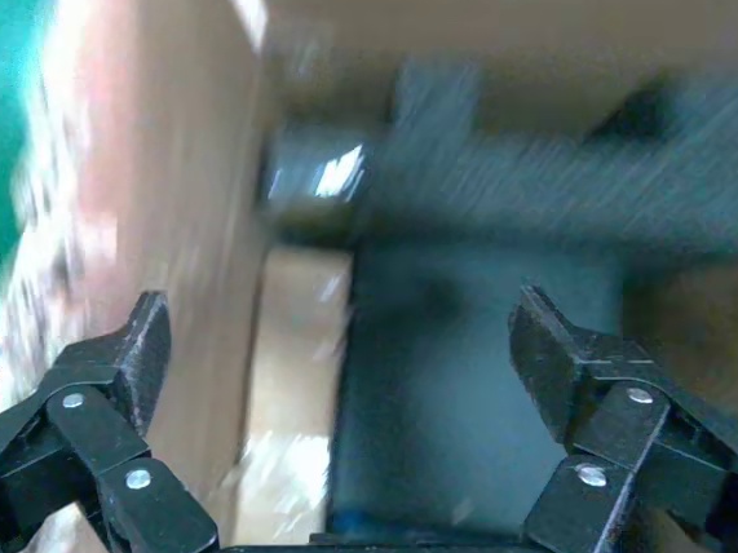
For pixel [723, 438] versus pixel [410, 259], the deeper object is pixel [410, 259].
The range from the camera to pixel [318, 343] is 0.33 m.
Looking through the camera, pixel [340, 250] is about 0.33 m away.
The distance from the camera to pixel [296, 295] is 0.33 m.
